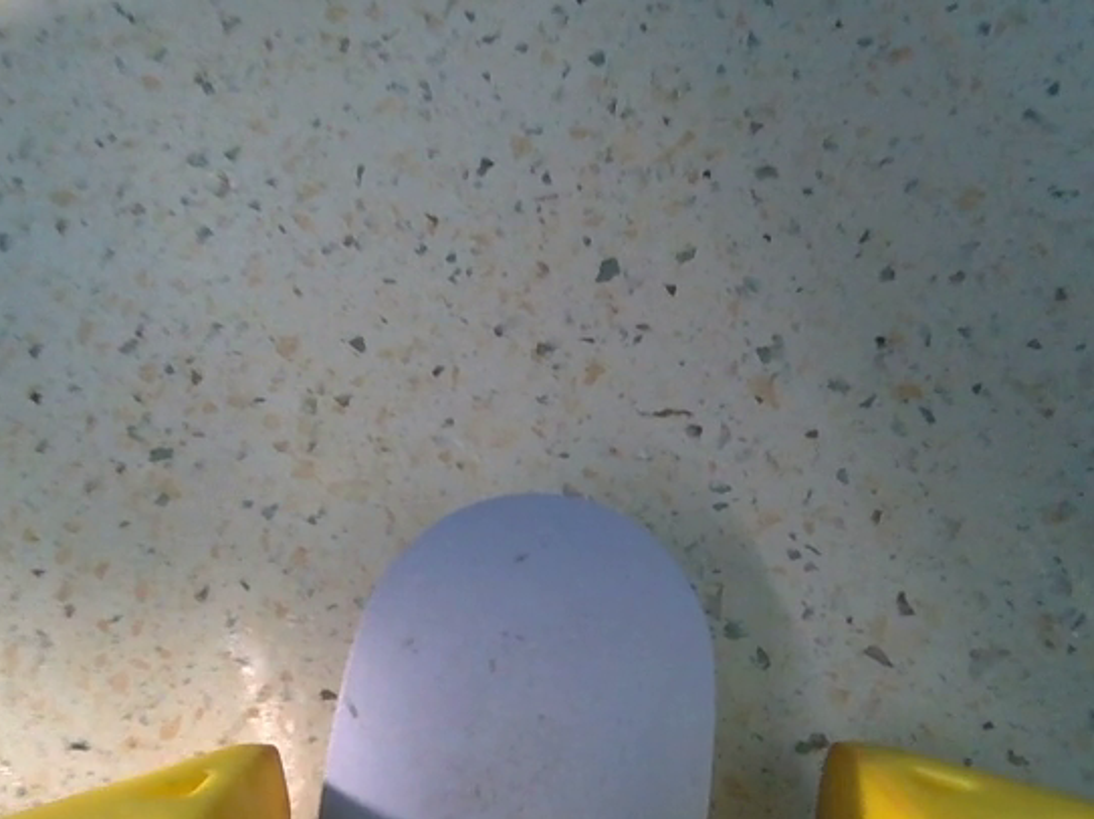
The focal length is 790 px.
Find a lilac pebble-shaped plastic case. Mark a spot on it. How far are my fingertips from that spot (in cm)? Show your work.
Where the fingertips would meet: pixel (551, 785), depth ≈ 9.3 cm
Lilac pebble-shaped plastic case: pixel (521, 729), depth ≈ 8.0 cm
Forward = object depth - fingertip depth = 8.0 - 9.3 = -1.3 cm
Right of the fingertips ≈ -0.3 cm
Down from the fingertips ≈ -1.1 cm
Total distance = √(forward² + right² + down²) = √((-1.3)² + (-0.3)² + (-1.1)²) = 1.7 cm
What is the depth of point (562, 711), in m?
0.080
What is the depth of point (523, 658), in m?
0.082
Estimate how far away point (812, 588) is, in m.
0.106
